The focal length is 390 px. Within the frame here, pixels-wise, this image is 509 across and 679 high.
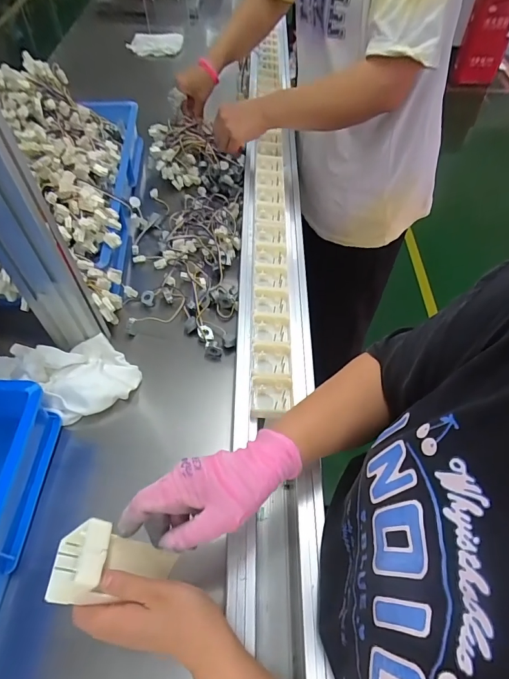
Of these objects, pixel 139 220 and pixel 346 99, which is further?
pixel 139 220

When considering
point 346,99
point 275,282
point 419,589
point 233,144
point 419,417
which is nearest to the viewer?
point 419,589

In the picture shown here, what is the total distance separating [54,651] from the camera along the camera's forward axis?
45.3cm

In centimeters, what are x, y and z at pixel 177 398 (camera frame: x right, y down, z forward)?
(-13.6, 11.3, 70.0)

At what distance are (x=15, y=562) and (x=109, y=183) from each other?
2.304 feet

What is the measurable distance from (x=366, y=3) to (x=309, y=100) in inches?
5.97

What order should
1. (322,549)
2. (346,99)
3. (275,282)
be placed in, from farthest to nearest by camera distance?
(346,99) > (275,282) > (322,549)

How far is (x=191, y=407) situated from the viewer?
0.695m

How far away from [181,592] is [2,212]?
47.5cm

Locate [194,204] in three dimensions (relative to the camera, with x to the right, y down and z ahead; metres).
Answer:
(-0.127, -0.283, 0.921)

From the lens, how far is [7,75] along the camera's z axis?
0.952m

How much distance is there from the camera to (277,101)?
0.737 metres

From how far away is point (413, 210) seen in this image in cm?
96.0

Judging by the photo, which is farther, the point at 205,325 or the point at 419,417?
the point at 205,325

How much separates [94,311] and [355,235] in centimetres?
60.5

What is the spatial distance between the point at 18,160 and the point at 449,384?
0.502 meters

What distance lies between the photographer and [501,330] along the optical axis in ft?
0.790

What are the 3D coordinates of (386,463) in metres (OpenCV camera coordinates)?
(0.100, 0.096, 0.279)

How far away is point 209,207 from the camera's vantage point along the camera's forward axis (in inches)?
35.93

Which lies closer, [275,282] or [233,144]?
[275,282]

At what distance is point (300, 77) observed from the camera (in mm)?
906

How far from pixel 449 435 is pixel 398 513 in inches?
2.50

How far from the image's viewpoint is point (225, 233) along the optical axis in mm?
845
